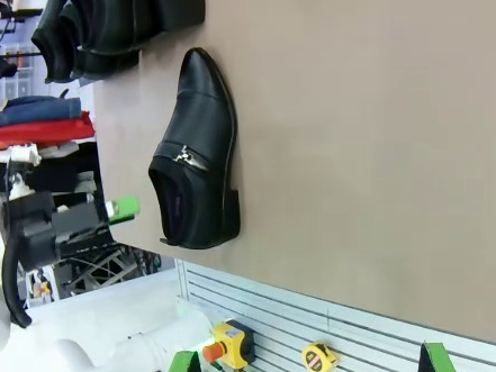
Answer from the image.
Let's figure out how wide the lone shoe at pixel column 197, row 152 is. 104 mm
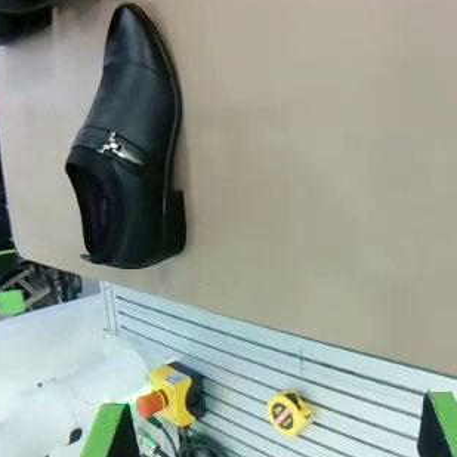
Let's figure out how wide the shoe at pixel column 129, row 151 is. 105 mm
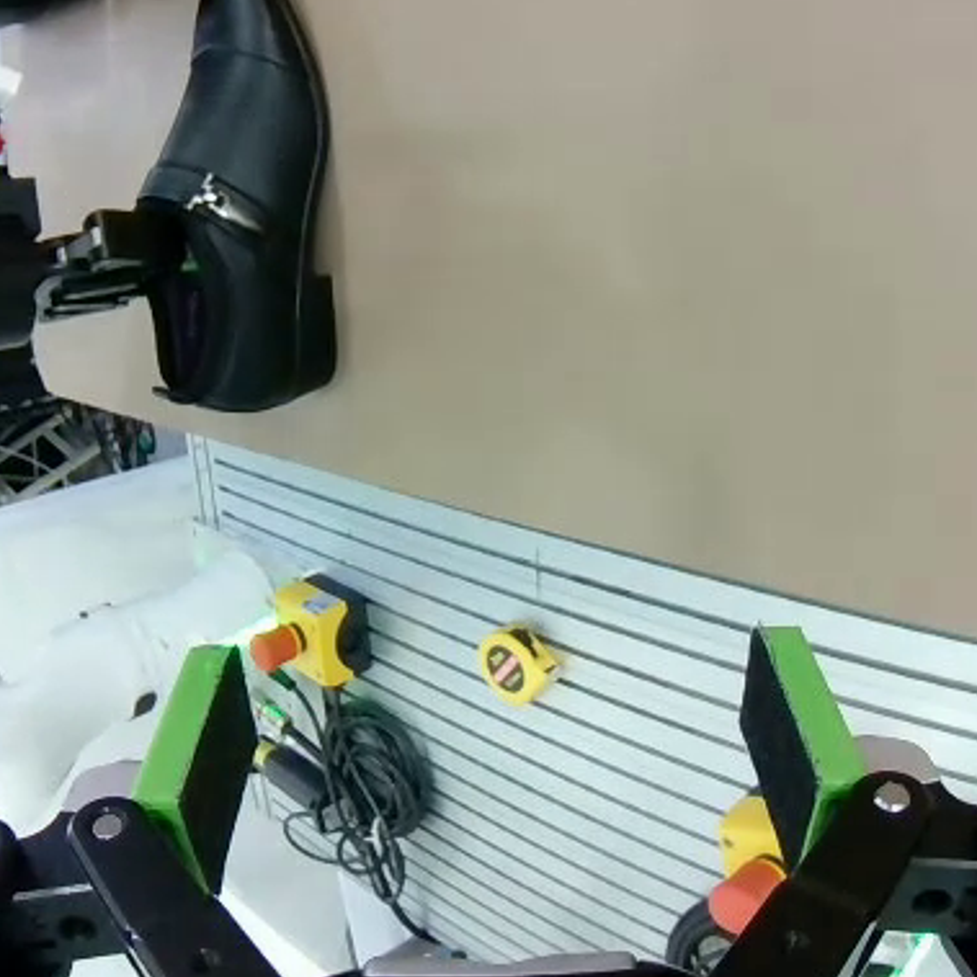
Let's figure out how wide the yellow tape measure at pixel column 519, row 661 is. 61 mm
